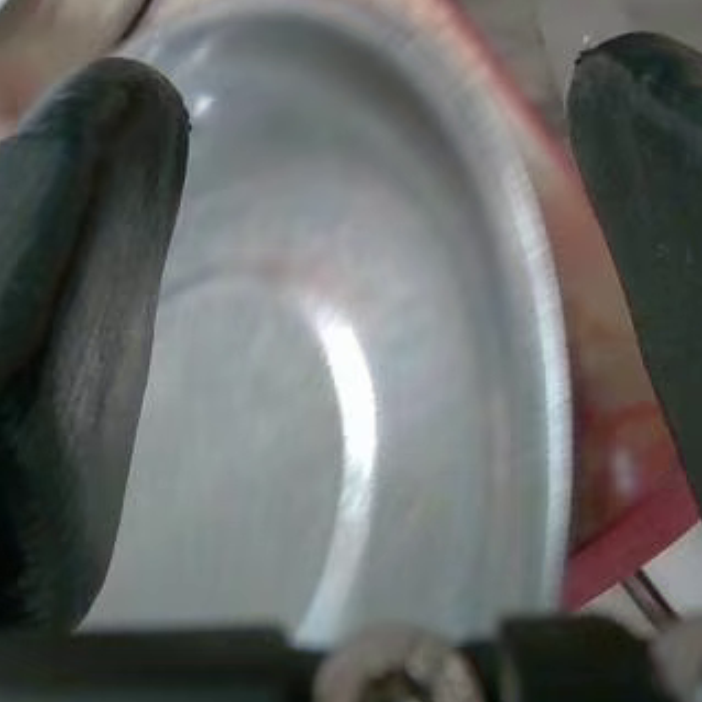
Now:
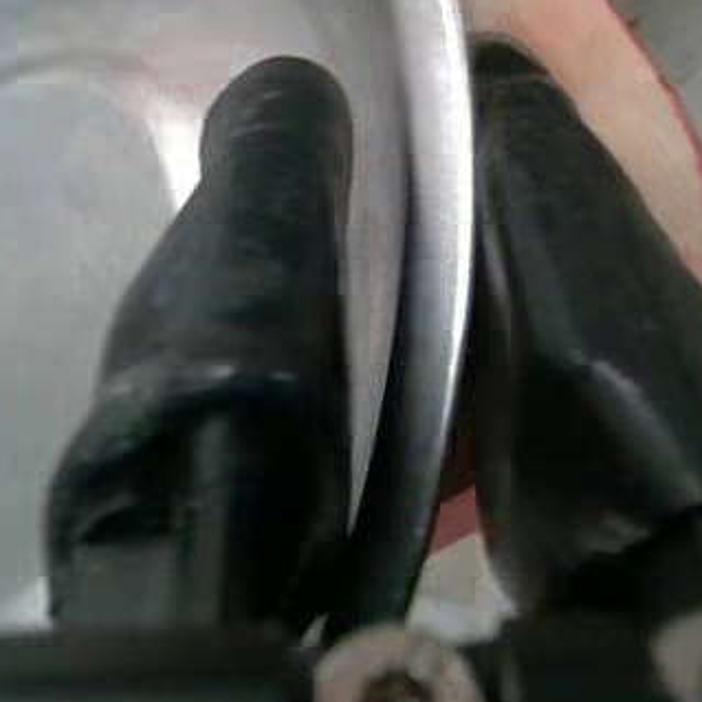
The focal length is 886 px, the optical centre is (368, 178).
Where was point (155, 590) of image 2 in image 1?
on the gripper
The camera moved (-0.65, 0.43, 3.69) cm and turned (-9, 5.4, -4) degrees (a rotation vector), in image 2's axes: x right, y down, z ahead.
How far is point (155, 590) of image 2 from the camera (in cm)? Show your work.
Match in image 1: it moves with the camera, so can't triangulate
Depth by eye ≈ 6.4 cm
